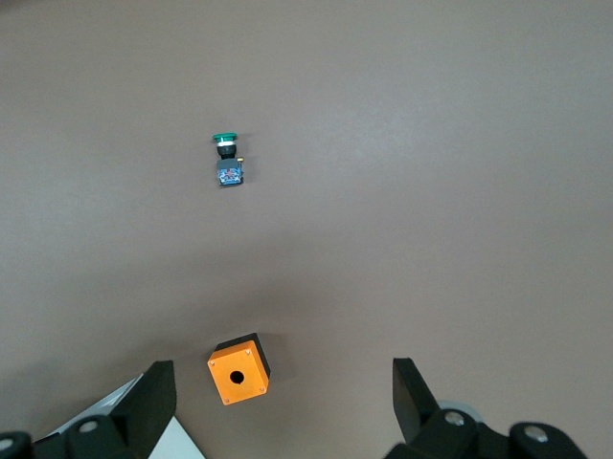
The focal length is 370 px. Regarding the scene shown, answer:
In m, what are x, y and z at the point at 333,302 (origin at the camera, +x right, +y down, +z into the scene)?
(0.042, 0.120, 0.619)

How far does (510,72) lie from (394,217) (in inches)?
11.12

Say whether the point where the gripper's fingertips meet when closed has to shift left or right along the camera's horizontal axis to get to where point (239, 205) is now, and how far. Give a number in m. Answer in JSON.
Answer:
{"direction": "left", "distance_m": 0.100}

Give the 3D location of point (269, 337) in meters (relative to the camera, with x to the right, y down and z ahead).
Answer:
(-0.066, 0.180, 0.628)

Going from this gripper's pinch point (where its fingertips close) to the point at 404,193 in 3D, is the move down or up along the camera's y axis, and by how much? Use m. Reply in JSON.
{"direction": "up", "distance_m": 0.119}

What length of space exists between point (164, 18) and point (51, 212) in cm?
35.9

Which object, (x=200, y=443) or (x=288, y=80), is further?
(x=200, y=443)

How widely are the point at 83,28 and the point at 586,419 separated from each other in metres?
1.048

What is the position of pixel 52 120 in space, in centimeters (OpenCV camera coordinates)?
(-40.7, -17.5, 58.1)

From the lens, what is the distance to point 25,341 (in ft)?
2.081

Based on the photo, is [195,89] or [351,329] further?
[351,329]

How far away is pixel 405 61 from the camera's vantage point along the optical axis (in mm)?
562

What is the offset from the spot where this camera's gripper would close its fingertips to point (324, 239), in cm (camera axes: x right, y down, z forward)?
(3.6, -4.6, 44.0)

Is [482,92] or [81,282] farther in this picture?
[81,282]

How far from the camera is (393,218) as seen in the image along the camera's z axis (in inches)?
23.49

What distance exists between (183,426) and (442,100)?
70.2cm

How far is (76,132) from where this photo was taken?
0.584m

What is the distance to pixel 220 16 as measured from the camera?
556 mm

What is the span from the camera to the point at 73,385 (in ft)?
2.117

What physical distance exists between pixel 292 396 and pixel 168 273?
302 mm

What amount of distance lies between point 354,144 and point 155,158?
0.317 m

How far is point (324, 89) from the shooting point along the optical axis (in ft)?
1.869

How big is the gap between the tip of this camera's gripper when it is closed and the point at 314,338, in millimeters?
481

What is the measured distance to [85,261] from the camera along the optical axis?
61.3 centimetres

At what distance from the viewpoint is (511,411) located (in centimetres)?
64.1
